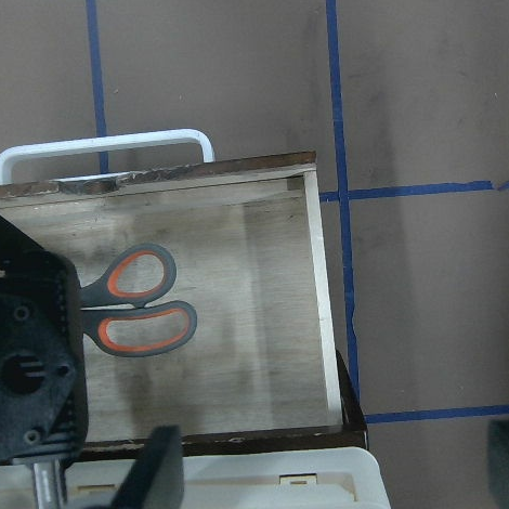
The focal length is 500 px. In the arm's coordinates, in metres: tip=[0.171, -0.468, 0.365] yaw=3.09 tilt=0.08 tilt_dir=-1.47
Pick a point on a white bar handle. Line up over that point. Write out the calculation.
White bar handle: at (5, 161)
Where the gripper would land: (314, 323)
Error right in the picture ≈ -0.238 m
Error up in the picture ≈ 0.127 m
Picture right, in the arm's axes = (cos(yaw), sin(yaw)) = (cos(3.09), sin(3.09)) = (-0.999, 0.052)
Picture up, in the arm's axes = (-sin(yaw), cos(yaw)) = (-0.052, -0.999)
Move = error right × picture right + error up × picture up = -0.238 × (-0.999, 0.052) + 0.127 × (-0.052, -0.999) = (0.231, -0.139) m
Target = tip + move = (0.171, -0.468) + (0.231, -0.139) = (0.402, -0.607) m
Length of the move = √(0.231² + (-0.139)²) = 0.270 m
Lined up before the move (within 0.02 m)? 0.270 ≥ 0.02, so no
